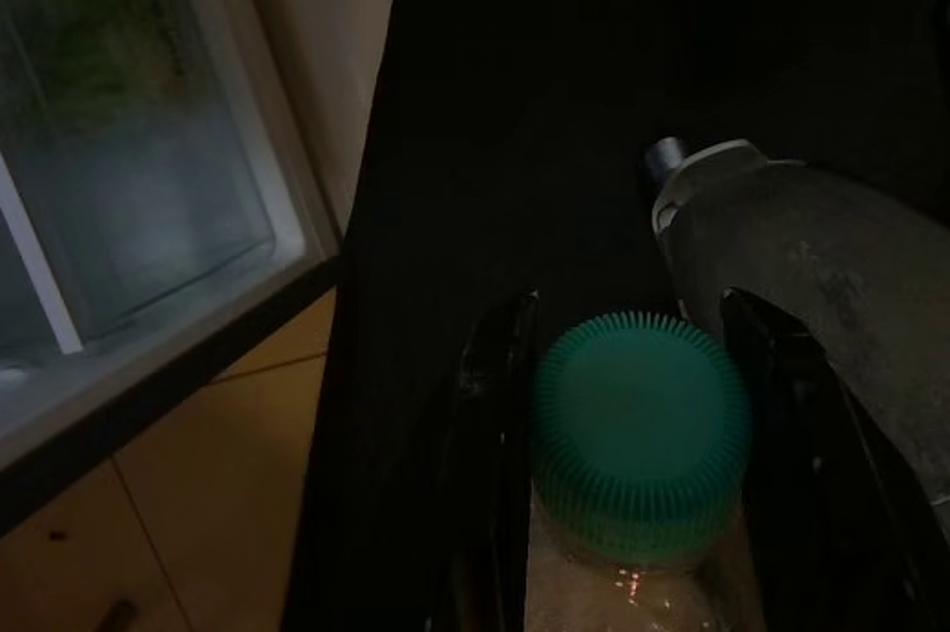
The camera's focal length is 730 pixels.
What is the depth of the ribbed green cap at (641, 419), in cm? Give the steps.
Real size ≈ 3.2 cm
Edges: (641, 313), (641, 563)
Size in the image = 563 - 313 = 250 px
Depth = focal length * real size / size in the image = 730 * 3.2 / 250 = 9.3 cm
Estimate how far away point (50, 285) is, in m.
0.36
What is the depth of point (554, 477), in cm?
9.0
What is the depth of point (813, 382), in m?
0.08
